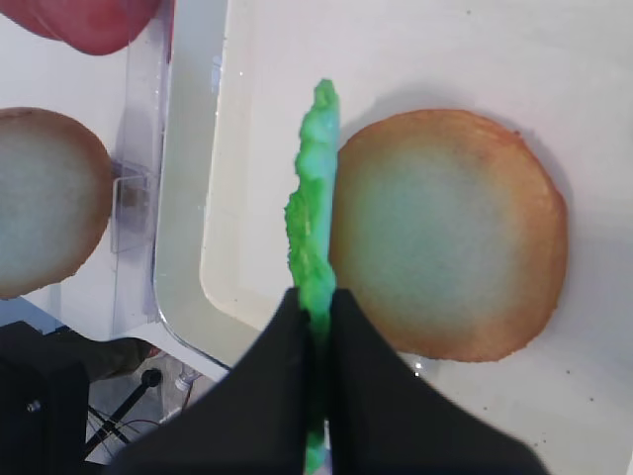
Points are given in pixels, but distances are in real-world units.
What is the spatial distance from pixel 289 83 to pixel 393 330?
11.5 centimetres

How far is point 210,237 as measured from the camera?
254 mm

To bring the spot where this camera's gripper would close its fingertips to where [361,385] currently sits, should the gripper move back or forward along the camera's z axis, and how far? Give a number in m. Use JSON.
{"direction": "back", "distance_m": 0.047}

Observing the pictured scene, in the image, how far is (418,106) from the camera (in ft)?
0.61

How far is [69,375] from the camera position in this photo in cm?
35.0

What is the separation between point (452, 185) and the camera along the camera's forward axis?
16.8cm

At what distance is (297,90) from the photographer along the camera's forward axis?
213 millimetres

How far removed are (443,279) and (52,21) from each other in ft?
0.58

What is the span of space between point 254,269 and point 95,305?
138mm

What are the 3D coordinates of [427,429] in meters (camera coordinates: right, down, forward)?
(0.014, 0.026, 0.062)

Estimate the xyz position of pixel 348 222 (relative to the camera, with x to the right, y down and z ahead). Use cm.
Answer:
(1.2, 0.0, 19.1)

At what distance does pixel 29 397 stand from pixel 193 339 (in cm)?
18.2

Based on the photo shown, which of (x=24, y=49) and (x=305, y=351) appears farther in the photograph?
(x=24, y=49)

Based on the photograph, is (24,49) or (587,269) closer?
(587,269)

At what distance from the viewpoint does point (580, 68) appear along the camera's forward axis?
0.518 feet

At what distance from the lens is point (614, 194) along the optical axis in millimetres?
159

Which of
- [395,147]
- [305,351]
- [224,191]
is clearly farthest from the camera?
[224,191]

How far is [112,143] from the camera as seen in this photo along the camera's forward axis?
0.28 metres

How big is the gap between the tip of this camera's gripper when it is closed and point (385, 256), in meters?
0.07

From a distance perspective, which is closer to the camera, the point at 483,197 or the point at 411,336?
the point at 483,197

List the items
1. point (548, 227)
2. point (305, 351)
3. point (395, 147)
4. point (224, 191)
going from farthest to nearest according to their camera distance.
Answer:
point (224, 191)
point (395, 147)
point (548, 227)
point (305, 351)

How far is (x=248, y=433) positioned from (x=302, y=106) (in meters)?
0.17

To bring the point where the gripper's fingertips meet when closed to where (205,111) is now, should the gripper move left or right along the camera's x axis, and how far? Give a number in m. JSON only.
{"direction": "left", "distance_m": 0.054}

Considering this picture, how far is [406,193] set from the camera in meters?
0.18

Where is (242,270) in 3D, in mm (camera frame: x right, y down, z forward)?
(-39, 25, 248)

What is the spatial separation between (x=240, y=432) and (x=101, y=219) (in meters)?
0.24

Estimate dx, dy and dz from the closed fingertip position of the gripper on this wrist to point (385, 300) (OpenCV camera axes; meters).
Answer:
(0.026, 0.005, 0.067)
